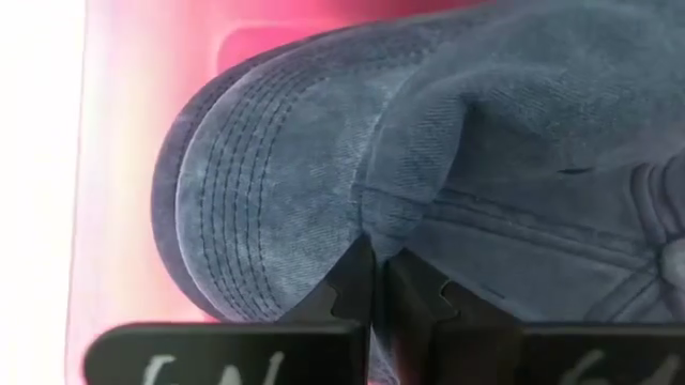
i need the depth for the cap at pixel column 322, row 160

4.3 inches

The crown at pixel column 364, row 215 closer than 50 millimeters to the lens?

No

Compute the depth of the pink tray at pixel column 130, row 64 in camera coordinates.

7.8 inches

